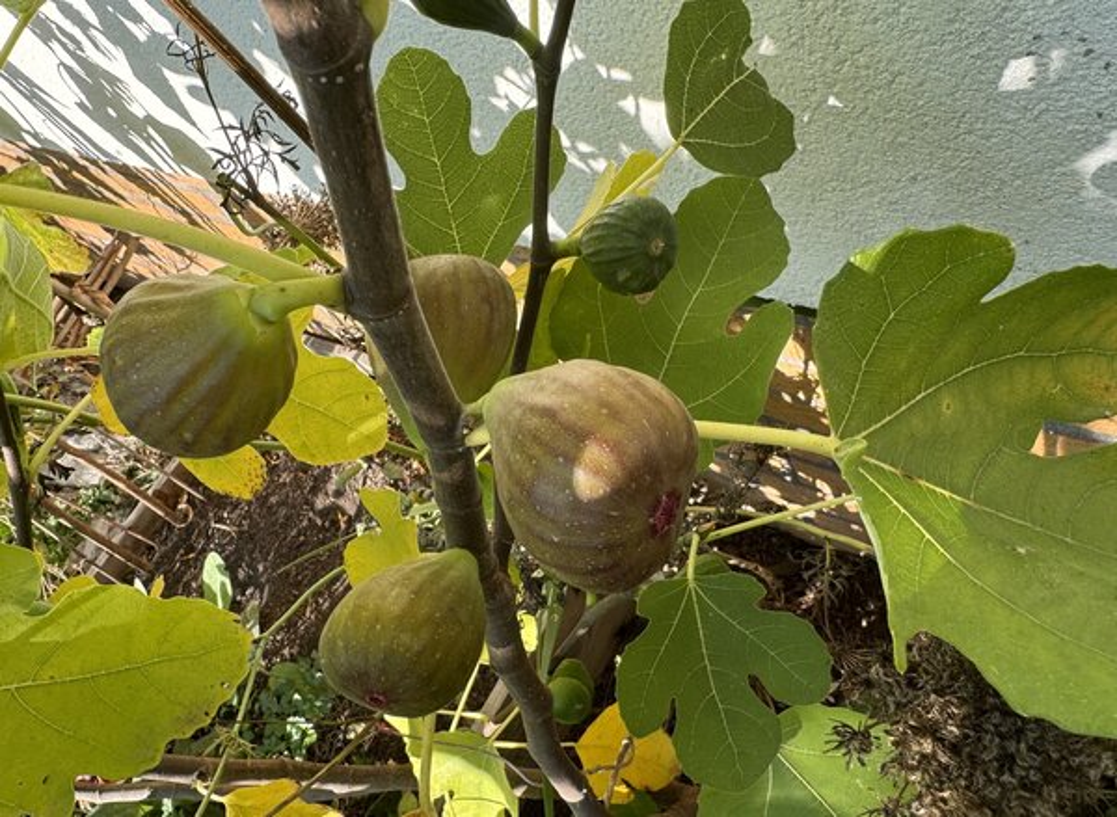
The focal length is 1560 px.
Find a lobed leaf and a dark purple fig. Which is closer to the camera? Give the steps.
Lobed leaf: pixel (717, 672), depth ≈ 54.2 cm
Dark purple fig: pixel (592, 469), depth ≈ 36.8 cm
Compare the depths: 36.8 < 54.2
Closer to the camera: dark purple fig
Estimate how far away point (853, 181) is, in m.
0.601
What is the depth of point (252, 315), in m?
0.370
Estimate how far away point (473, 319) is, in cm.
42.6
